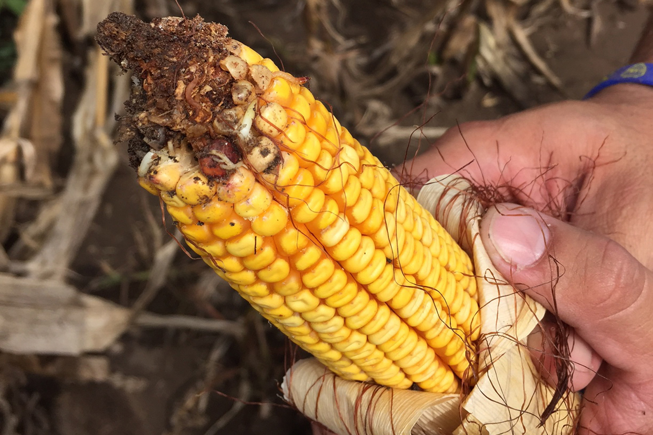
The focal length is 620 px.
Determine whether the corn cob at <293, 206> is narrower than 8 centimetres. (yes/no) -> Yes.
